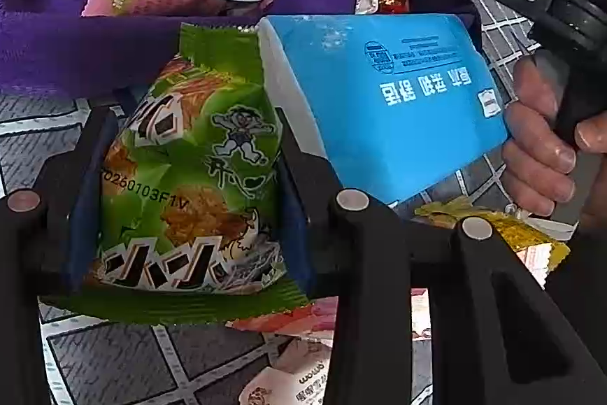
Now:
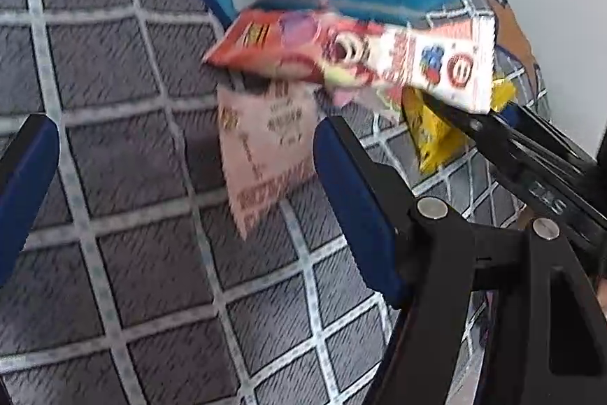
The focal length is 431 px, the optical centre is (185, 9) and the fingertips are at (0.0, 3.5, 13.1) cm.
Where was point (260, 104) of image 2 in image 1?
[290, 379]
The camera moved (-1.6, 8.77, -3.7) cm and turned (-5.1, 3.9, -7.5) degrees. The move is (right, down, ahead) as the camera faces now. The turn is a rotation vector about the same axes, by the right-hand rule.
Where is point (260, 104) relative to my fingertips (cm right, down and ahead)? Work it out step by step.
Same point in image 1: (290, 379)
Lens distortion: too large to triangulate
Depth by eye ≈ 15.2 cm
Right of the camera ≈ 2.7 cm
Down from the camera ≈ 3.5 cm
From the fingertips = (right, down, depth) - fingertips = (2.7, 3.5, 15.2) - (0.0, 3.5, 13.1) = (2.7, 0.0, 2.1) cm
Between the fingers? no
